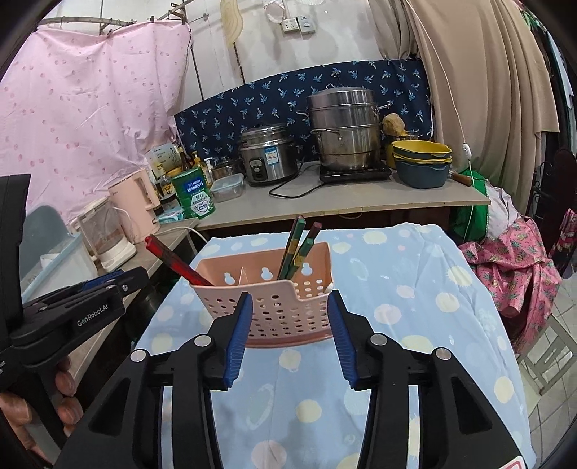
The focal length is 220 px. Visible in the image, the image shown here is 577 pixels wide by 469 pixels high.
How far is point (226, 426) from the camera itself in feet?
0.720

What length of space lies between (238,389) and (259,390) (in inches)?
1.29

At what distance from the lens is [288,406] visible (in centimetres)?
24.1

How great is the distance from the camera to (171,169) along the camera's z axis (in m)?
1.115

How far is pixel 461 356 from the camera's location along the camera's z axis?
0.228 m

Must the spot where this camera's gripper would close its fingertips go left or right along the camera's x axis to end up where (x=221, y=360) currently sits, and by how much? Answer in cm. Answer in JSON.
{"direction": "left", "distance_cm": 2.6}

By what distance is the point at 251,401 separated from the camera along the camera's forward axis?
25.3 cm

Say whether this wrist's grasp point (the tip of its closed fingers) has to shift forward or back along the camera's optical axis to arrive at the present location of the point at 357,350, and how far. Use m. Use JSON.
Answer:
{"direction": "back", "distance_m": 0.054}

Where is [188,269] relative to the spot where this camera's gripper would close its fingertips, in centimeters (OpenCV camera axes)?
(-12.9, -0.3, 13.0)

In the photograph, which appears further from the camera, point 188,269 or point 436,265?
point 436,265

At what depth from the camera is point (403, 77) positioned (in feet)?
2.515

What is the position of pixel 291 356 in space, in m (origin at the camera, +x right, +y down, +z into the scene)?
(0.003, 0.174, 0.309)

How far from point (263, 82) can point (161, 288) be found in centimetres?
106.9

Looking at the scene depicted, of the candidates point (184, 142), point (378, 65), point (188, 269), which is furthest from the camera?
point (184, 142)

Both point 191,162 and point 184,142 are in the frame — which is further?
point 184,142

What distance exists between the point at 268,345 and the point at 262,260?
0.455 feet

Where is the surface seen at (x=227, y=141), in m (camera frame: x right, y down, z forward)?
(-0.366, -0.584, 1.172)

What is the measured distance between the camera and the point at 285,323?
301 mm

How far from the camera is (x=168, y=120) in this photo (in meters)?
1.026

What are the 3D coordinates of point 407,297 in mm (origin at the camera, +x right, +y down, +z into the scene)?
(212, 99, 356)

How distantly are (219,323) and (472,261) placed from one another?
0.950m

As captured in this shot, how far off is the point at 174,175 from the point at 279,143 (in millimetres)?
613

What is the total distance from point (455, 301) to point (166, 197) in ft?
3.640

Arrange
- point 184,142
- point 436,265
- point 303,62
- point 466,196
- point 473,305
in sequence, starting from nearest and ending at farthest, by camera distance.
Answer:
point 473,305
point 436,265
point 466,196
point 303,62
point 184,142

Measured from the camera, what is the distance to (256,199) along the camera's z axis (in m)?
0.854

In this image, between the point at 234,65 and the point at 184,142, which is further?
the point at 184,142

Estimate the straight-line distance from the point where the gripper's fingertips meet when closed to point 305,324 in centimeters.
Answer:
19.4
